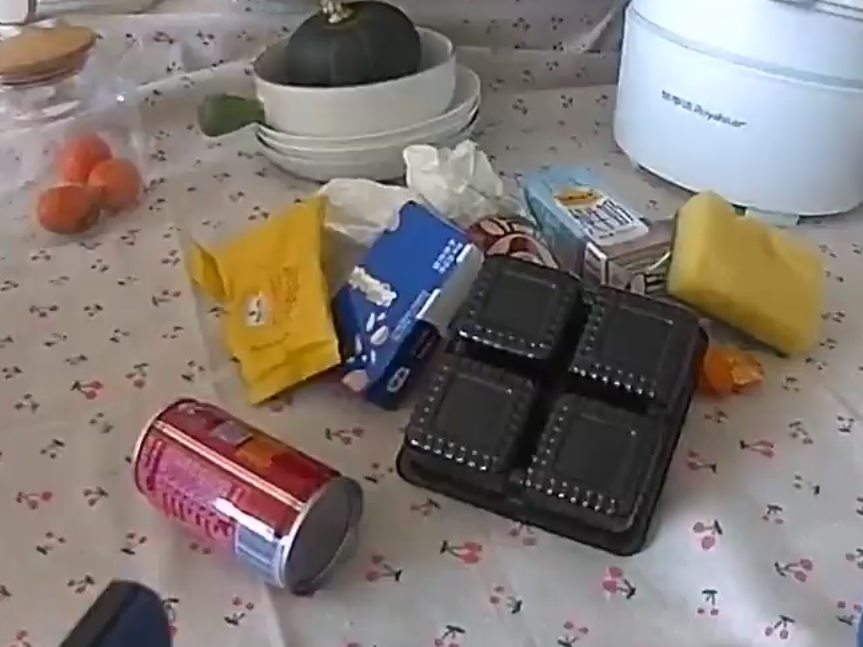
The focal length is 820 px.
- If you faced the camera, which of your ears, left or right, would be nearer to the yellow snack wrapper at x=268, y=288?
- right
- If this photo were printed as a transparency, would the yellow snack wrapper appear on the right or left when viewed face-up?
- left
